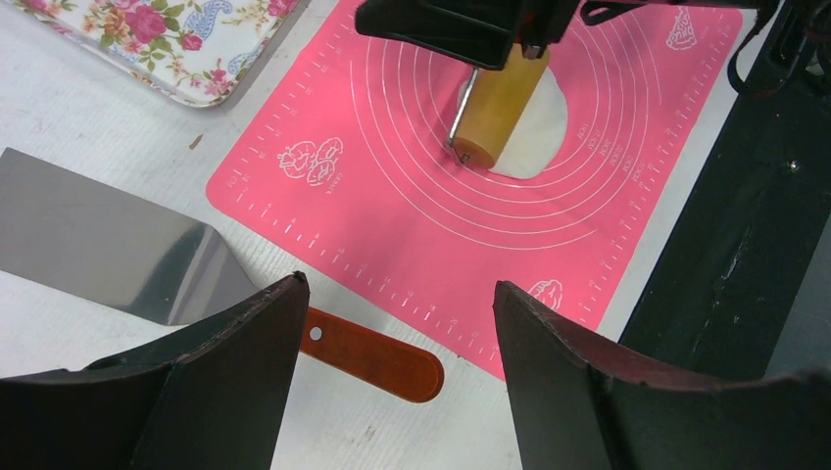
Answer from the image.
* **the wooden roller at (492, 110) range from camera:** 285 mm
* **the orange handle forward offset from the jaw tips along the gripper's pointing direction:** 7 mm
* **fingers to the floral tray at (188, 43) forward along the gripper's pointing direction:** 203 mm
